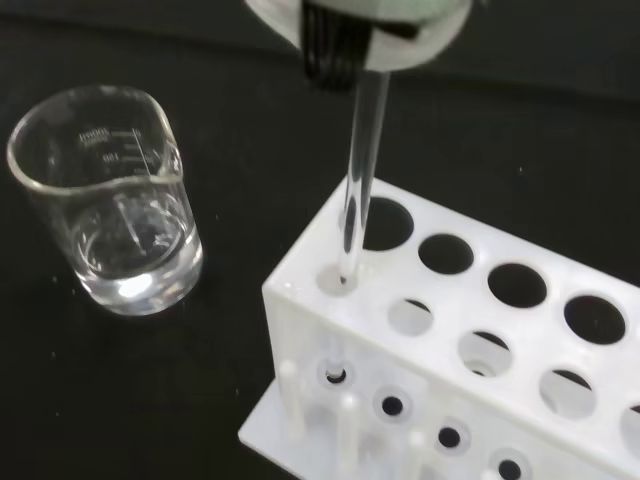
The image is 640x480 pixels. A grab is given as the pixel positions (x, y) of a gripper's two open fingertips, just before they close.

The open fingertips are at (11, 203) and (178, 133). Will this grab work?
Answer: Yes

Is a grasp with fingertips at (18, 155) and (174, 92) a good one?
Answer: No

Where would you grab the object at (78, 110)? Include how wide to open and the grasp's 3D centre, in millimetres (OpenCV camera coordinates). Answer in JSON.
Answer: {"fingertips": [[8, 216], [199, 148]], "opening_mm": 89, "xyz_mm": [-99, -28, 283]}

